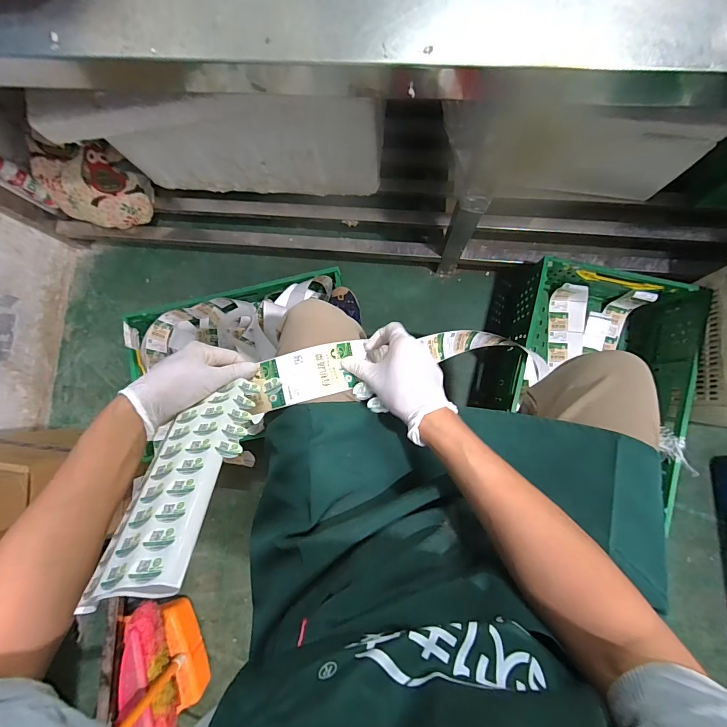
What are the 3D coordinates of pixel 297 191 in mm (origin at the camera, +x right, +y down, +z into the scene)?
(-192, -503, 1069)

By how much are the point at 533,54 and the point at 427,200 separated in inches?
28.37

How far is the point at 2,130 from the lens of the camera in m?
1.065

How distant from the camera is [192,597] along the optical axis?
43.97 inches

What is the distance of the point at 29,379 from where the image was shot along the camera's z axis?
1181 millimetres

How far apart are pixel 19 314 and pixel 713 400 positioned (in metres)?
1.946

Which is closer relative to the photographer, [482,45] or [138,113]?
[482,45]

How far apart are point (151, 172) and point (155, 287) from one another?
0.362m

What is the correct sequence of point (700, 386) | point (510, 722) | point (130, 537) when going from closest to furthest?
point (510, 722), point (130, 537), point (700, 386)

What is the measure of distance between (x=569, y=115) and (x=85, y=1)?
34.26 inches

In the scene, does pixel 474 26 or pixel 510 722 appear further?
pixel 474 26

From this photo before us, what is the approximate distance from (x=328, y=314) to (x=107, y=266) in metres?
1.246

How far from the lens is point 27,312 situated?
1.162 meters

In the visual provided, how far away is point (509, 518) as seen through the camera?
295mm

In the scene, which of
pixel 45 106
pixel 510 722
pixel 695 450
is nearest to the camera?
pixel 510 722

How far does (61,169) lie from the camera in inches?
39.70

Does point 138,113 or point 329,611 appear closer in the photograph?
point 329,611

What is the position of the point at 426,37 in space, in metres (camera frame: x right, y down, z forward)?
(0.073, -0.376, 0.422)

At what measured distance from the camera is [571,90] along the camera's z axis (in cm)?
75.7

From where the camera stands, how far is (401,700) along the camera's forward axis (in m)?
0.212

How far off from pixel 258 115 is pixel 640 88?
0.767 metres

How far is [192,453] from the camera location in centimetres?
32.2

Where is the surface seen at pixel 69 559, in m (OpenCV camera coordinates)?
(-0.231, 0.154, 0.288)
